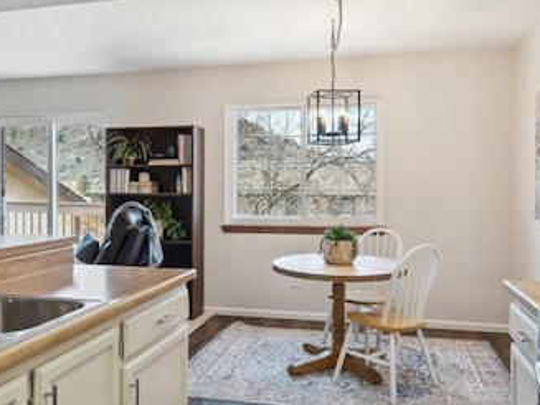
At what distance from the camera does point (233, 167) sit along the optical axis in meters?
5.05

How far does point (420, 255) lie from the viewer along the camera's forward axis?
307 cm

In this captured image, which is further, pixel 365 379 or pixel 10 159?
pixel 10 159

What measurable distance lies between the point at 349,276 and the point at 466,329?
2005 millimetres

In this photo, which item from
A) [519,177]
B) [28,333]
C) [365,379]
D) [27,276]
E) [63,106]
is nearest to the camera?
[28,333]

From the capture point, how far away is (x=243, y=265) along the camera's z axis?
5.00m

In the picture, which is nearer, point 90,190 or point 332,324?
point 332,324

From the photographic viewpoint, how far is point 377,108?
469 centimetres

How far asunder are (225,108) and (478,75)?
7.53 ft

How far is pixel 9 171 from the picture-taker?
5765 mm

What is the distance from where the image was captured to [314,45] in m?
4.27

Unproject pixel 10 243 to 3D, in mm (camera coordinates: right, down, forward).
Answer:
(-1132, 178, 2198)

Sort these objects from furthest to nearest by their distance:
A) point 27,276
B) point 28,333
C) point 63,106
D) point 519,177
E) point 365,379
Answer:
point 63,106 > point 519,177 > point 365,379 > point 27,276 > point 28,333

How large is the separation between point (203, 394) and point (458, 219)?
2.69 meters

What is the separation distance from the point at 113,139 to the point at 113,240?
1.61 meters

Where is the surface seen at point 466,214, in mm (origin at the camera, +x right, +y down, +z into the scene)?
(1699, 91, 4571)

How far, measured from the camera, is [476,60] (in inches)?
176

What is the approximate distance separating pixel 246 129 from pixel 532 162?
249 centimetres

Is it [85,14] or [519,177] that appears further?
[519,177]

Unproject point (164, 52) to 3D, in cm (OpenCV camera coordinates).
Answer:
(-93, -133, 443)

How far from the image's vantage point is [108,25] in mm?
3688

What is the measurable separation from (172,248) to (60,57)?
208cm

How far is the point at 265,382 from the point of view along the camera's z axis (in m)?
3.33
